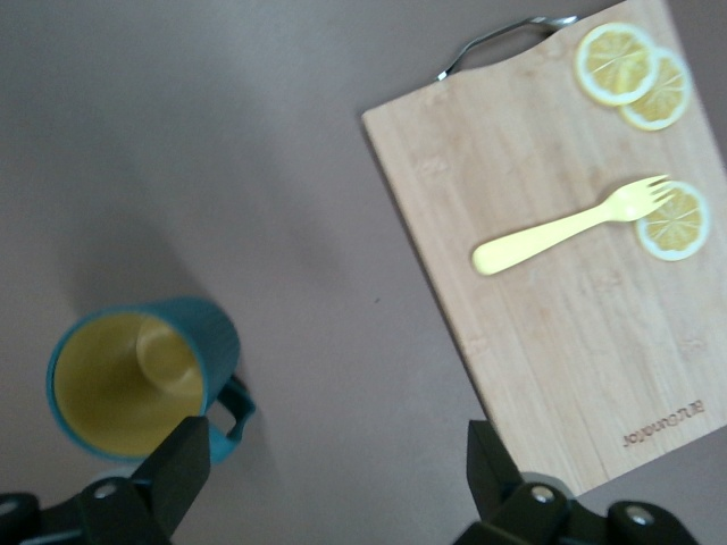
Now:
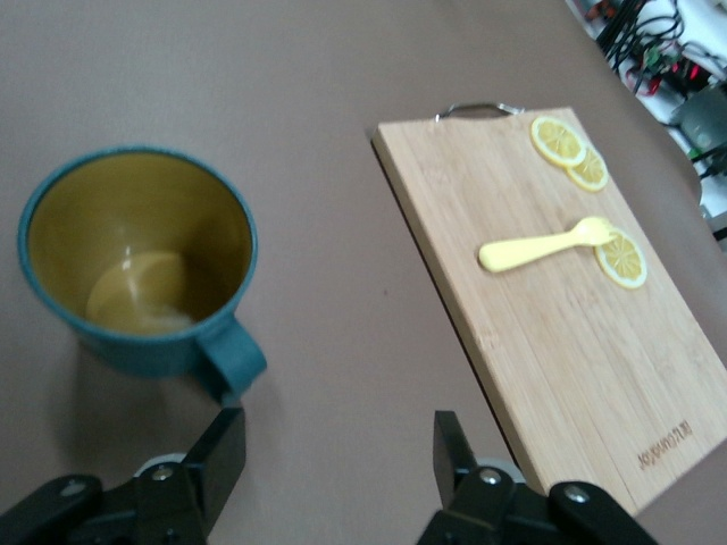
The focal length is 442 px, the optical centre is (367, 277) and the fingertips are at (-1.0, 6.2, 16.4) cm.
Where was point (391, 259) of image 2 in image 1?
[383, 265]
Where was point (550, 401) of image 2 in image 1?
[534, 395]
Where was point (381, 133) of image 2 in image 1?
[366, 125]
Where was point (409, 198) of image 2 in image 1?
[399, 200]
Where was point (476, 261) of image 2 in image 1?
[469, 264]
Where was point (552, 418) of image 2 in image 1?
[533, 410]
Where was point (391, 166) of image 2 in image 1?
[380, 162]
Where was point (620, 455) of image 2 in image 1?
[603, 437]
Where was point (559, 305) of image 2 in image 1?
[567, 296]
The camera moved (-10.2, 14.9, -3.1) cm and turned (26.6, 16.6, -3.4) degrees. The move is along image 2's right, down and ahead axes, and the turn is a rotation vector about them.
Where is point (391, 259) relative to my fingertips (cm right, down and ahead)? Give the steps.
Same point in image 1: (383, 265)
Lens distortion: small
With the camera's turn undone = (383, 265) rotated by (-26.6, -16.6, 3.4) degrees = (239, 485)
Shift in y = 485 - 259 = 226 px
Pixels from centre = 485 - 277 = 208 px
Depth = (focal length × move down - pixels from centre × move ahead) / shift = (442 × 14.9 - 208 × (-3.1)) / 226 = (6585.8 - (-644.8)) / 226 = 7230.6 / 226 = 32.0 cm
Right of the camera = (x - centre x) × depth / focal length = (391 - 367) × 32.0 / 442 = 1.7 cm
Down from the camera = (y - centre y) × depth / focal length = (259 - 277) × 32.0 / 442 = -1.3 cm
From the fingertips = (right, down, depth) - fingertips = (1.7, -1.3, 32.0) - (-1.0, 6.2, 16.4) = (2.7, -7.5, 15.6) cm
Between the fingers? no
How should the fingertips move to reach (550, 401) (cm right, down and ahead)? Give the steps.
Same point in image 1: (534, 395)
Lens distortion: small
With the camera's turn undone = (534, 395) rotated by (-26.6, -16.6, 3.4) degrees = (407, 658)
Shift in y = 658 - 401 = 257 px
Pixels from centre = 658 - 277 = 381 px
Depth = (focal length × move down - pixels from centre × move ahead) / shift = (442 × 14.9 - 381 × (-3.1)) / 257 = (6585.8 - (-1181.1)) / 257 = 7766.9 / 257 = 30.2 cm
Right of the camera ≈ 12.6 cm
Down from the camera ≈ 8.6 cm
From the fingertips = (right, down, depth) - fingertips = (12.6, 8.6, 30.2) - (-1.0, 6.2, 16.4) = (13.6, 2.4, 13.8) cm
Between the fingers? no
